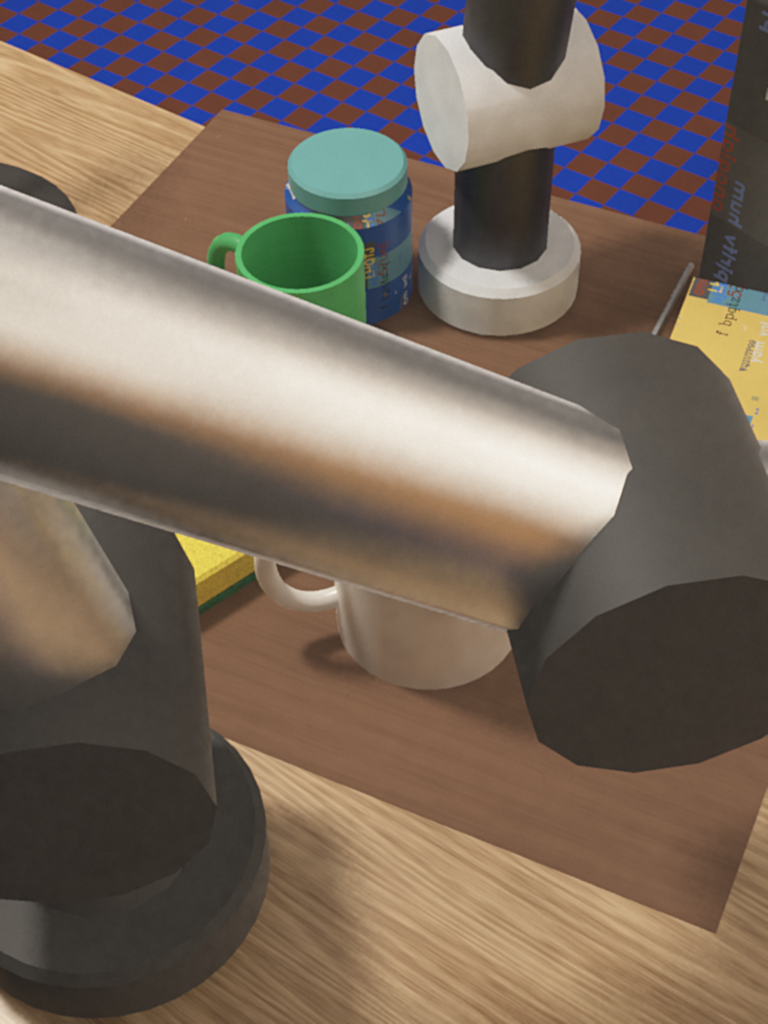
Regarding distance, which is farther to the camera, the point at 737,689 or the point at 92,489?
the point at 737,689

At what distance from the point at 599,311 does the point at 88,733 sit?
0.500 metres

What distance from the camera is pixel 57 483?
427 mm

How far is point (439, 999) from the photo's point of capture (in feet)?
2.038

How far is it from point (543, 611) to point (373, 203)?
1.353 feet

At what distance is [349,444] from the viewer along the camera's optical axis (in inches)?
17.23

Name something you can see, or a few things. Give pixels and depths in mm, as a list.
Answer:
- jar [363,201]: 831 mm

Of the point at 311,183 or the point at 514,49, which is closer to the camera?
the point at 514,49

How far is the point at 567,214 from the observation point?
969 millimetres

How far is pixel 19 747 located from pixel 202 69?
2.113 meters

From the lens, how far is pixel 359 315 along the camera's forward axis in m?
0.804

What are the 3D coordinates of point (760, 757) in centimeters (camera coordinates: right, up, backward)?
(17.0, -11.1, -69.6)

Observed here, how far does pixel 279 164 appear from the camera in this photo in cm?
100.9

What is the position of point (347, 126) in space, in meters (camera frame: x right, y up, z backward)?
(-0.055, 0.583, -2.340)

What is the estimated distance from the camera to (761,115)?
77.8cm

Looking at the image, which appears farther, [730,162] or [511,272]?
[511,272]

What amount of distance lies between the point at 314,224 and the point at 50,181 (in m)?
0.266

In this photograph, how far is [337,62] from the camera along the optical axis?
2.461m
